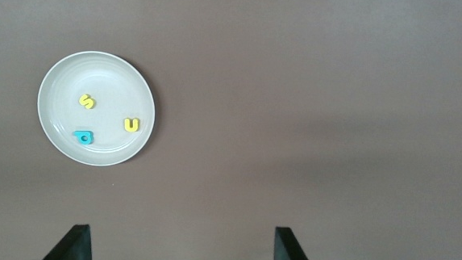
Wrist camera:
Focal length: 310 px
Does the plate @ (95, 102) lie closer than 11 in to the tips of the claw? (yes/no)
no
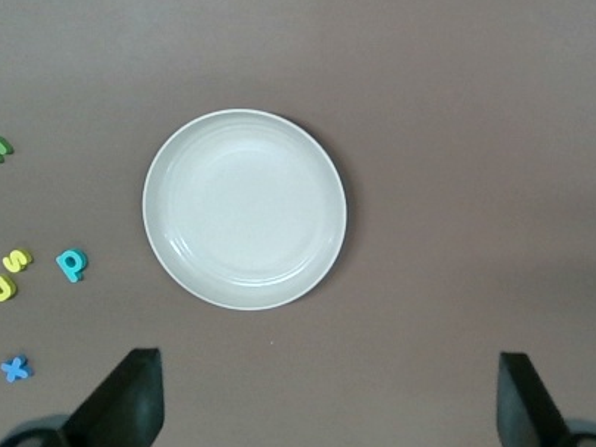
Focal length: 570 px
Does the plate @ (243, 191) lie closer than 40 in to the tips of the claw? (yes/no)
yes
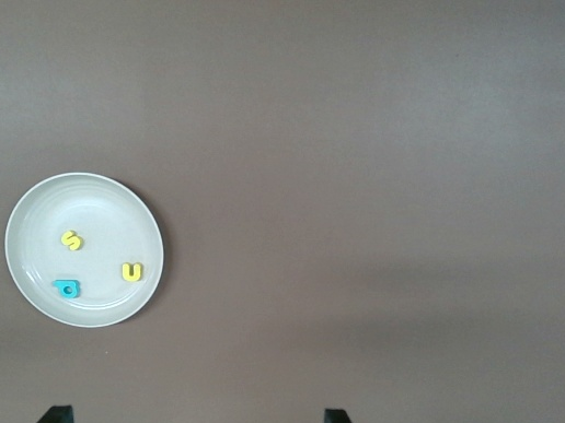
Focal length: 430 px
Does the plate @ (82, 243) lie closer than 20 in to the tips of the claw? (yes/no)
yes
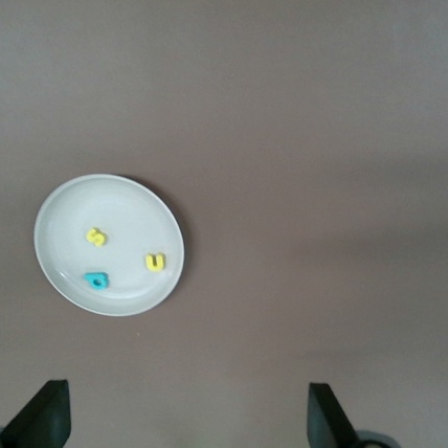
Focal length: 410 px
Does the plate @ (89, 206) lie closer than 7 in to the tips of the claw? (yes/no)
no
